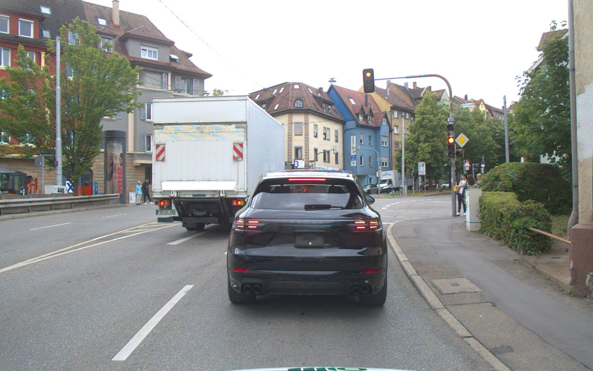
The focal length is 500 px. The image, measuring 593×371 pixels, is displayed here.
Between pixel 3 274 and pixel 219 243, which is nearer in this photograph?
pixel 3 274

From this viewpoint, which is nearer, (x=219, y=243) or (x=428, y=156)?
(x=219, y=243)

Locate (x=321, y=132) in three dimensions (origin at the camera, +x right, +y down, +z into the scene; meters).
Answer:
(2.96, -6.91, 72.80)

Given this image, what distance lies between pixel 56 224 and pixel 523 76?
676 inches

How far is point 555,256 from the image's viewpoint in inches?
321

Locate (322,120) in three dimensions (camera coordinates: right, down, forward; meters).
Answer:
(3.17, -8.73, 73.18)

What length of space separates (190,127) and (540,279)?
891 cm

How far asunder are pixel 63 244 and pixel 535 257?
10273 mm

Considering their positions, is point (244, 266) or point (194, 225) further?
point (194, 225)

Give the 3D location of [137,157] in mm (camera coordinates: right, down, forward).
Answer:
(-17170, -2485, 52344)

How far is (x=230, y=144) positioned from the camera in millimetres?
12693

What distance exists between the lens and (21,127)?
94.0 feet

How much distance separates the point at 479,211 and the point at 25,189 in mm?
19952

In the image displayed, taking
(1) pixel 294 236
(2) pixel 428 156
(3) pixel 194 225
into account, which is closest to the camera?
(1) pixel 294 236

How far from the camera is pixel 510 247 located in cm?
975

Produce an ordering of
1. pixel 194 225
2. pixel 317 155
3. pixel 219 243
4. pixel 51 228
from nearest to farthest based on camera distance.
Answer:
pixel 219 243
pixel 194 225
pixel 51 228
pixel 317 155

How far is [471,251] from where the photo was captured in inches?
377

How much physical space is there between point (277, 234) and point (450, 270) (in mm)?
3566

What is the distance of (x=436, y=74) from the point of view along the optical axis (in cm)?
2055

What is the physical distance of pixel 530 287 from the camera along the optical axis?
21.7ft

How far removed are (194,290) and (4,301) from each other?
235cm

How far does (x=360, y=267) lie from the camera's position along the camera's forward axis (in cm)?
550

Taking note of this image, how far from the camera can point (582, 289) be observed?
6219 mm
